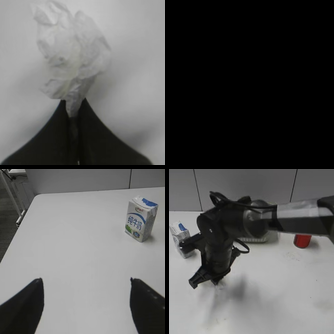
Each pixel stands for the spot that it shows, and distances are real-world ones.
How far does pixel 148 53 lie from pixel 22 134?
0.132m

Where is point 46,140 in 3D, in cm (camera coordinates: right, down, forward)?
(-1.5, 2.4, 7.1)

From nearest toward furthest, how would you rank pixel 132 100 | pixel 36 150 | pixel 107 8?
pixel 36 150 → pixel 107 8 → pixel 132 100

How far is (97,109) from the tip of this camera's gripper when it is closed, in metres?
0.036

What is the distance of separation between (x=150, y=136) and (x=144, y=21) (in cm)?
10.0

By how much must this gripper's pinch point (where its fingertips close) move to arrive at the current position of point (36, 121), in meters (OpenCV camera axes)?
(-0.036, 0.014, 0.032)

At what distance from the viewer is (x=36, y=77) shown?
14.1 centimetres

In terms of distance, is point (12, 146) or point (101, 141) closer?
point (101, 141)

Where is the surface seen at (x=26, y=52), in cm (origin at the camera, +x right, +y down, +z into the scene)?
(-4.6, -2.5, 13.6)

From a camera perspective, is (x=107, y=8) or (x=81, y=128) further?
(x=107, y=8)

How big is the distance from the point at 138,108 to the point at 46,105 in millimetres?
82

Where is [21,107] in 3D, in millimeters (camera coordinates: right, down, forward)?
(-54, 22, 150)

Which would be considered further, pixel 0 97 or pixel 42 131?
pixel 0 97

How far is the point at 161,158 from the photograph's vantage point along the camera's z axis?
16.1 cm

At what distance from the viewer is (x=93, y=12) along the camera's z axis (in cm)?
12.7

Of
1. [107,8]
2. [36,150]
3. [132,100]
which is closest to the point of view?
[36,150]

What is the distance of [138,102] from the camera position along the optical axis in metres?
0.152

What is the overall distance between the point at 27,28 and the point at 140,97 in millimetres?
111

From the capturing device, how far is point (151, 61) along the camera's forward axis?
14.2cm

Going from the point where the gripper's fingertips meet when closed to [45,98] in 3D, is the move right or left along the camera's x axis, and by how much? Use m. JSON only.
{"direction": "left", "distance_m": 0.026}

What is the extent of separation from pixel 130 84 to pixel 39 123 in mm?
88

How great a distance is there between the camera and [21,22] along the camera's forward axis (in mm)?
129

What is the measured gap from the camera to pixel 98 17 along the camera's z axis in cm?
12.8

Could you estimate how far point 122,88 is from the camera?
148 mm

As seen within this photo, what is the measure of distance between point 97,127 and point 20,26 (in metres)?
0.099

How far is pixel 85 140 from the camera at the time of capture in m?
0.072

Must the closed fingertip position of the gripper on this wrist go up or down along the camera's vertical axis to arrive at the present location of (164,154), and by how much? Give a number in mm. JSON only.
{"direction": "down", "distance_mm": 45}
